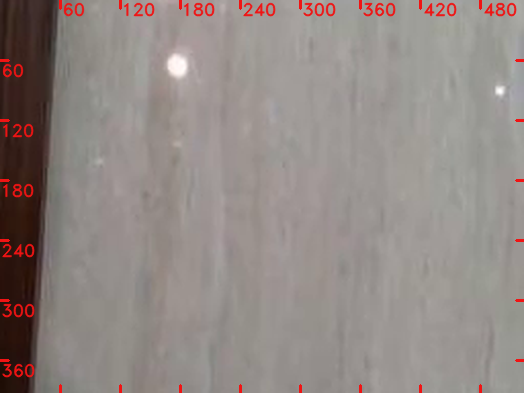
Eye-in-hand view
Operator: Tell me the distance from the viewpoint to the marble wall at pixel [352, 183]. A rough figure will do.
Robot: 543 mm
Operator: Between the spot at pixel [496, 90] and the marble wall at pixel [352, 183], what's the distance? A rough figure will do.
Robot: 130 mm
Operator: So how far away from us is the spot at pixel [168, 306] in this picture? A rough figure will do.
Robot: 514 mm
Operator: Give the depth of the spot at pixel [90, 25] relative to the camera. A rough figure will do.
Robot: 534 mm
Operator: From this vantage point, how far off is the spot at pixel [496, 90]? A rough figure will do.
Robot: 567 mm
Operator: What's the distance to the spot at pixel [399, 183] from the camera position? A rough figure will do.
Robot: 548 mm
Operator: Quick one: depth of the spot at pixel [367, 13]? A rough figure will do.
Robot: 562 mm
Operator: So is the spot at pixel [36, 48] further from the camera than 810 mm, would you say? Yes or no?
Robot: no
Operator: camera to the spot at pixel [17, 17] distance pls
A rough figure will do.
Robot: 510 mm
